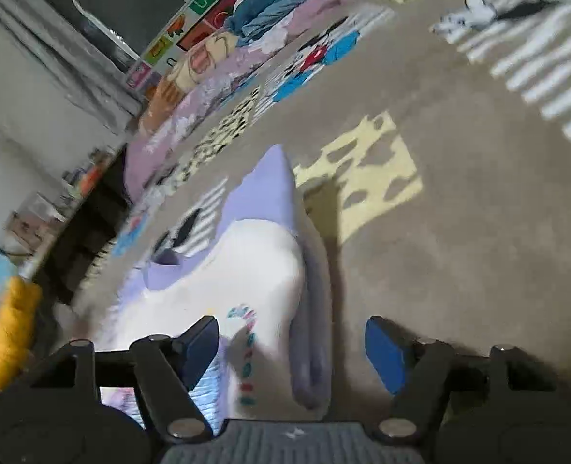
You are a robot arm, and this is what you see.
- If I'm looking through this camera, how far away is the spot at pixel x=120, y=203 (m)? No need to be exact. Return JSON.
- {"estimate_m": 2.14}
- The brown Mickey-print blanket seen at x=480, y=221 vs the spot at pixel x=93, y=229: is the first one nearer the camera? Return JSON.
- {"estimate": true}
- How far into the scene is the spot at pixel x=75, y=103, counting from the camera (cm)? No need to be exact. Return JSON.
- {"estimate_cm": 156}
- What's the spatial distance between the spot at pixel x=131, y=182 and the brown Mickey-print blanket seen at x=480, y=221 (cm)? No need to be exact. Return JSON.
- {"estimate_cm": 159}
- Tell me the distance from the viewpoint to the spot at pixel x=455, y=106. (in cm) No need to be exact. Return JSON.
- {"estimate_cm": 21}
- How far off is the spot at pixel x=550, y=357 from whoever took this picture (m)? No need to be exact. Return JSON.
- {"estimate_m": 0.09}
